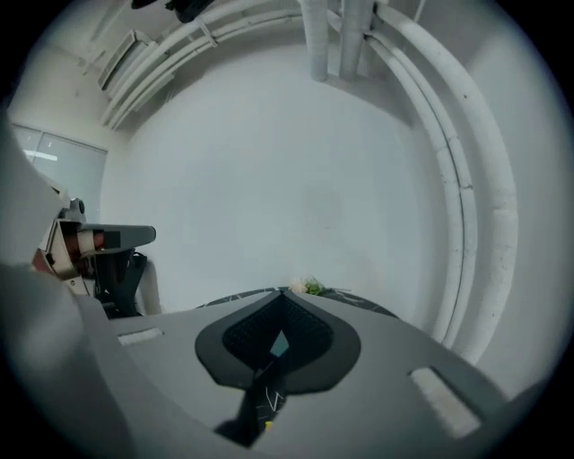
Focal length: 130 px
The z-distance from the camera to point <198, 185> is 77 cm.
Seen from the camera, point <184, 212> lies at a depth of 80 cm.
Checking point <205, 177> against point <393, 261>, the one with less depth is point <393, 261>.
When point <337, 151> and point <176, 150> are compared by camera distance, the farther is point <176, 150>.
